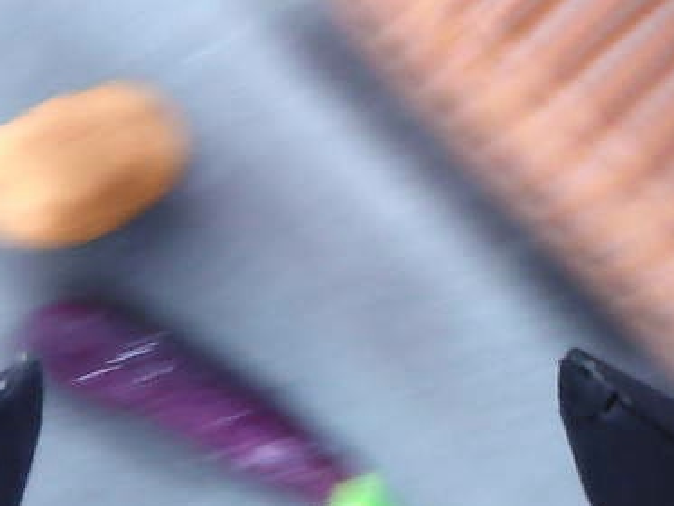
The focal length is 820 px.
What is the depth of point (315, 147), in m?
0.394
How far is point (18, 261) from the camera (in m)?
0.383
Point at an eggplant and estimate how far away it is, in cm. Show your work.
Pixel: (121, 362)
Edges: (210, 456), (248, 386)
Span in pixels = √((248 - 210)² + (456 - 386)²) = 80 px
Real span ≈ 3.0 cm
Depth = focal length × real span / span in pixels = 820 × 3.0 / 80 = 30.8 cm
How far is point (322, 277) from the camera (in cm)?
36.8
